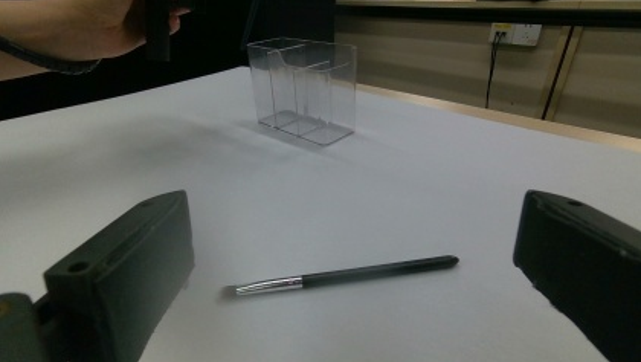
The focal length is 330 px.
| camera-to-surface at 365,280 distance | 210 millimeters |
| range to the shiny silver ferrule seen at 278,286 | 205 millimeters |
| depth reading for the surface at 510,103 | 1415 millimeters |
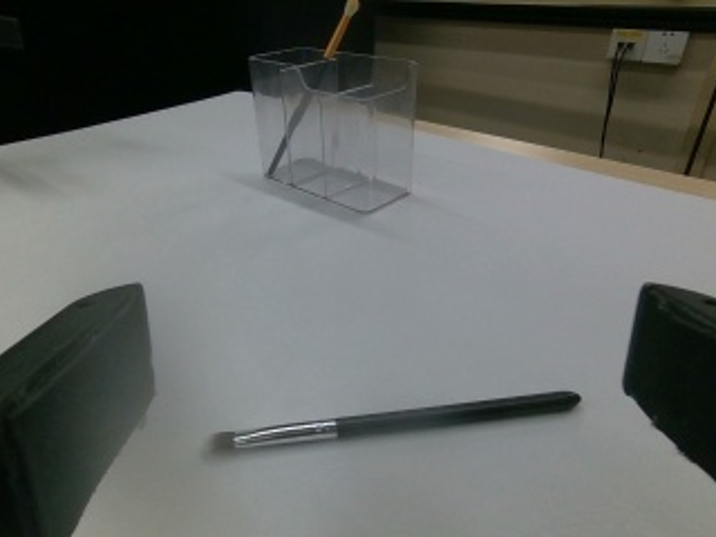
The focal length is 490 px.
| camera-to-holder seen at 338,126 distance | 338 millimeters |
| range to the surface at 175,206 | 381 millimeters |
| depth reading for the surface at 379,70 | 365 millimeters |
